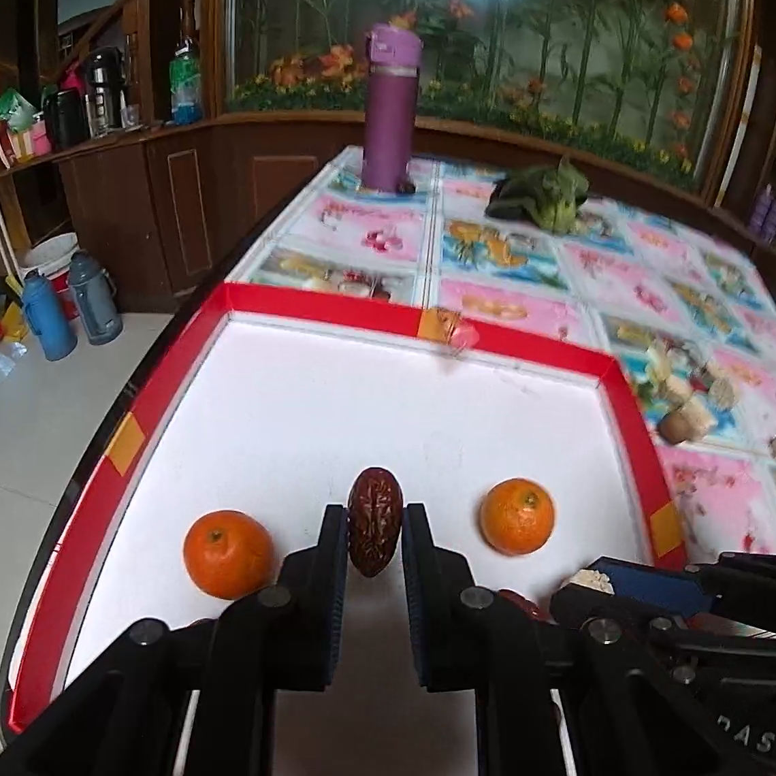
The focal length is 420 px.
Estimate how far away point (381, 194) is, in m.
0.470
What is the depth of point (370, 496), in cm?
12.3
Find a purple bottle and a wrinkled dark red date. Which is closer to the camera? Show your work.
Purple bottle: pixel (390, 114), depth: about 40.6 cm
Wrinkled dark red date: pixel (374, 519), depth: about 11.9 cm
Depths: 11.9 < 40.6
Answer: wrinkled dark red date
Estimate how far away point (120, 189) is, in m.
1.083
